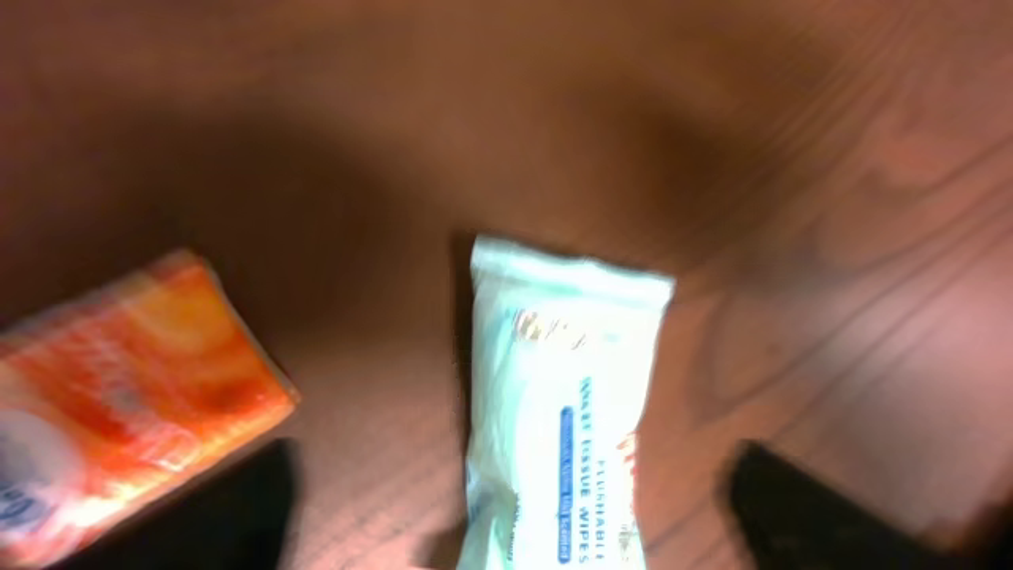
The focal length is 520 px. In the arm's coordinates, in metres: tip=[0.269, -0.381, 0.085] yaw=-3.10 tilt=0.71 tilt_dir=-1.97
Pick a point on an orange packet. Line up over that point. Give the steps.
Orange packet: at (128, 402)
Going straight down, the gripper lands at: (413, 422)
Offset right in the picture ≈ -0.081 m
Offset up in the picture ≈ 0.008 m
Picture right, in the arm's axes = (cos(yaw), sin(yaw)) = (cos(-3.10), sin(-3.10)) = (-0.999, -0.042)
Picture up, in the arm's axes = (-sin(yaw), cos(yaw)) = (0.042, -0.999)
Move = offset right × picture right + offset up × picture up = -0.081 × (-0.999, -0.042) + 0.008 × (0.042, -0.999) = (0.081, -0.005) m
Goal = tip + move = (0.269, -0.381) + (0.081, -0.005) = (0.350, -0.386) m
Length of the move = √(0.081² + (-0.005)²) = 0.081 m
Lined up already (within 0.02 m)? 0.081 ≥ 0.02, so no
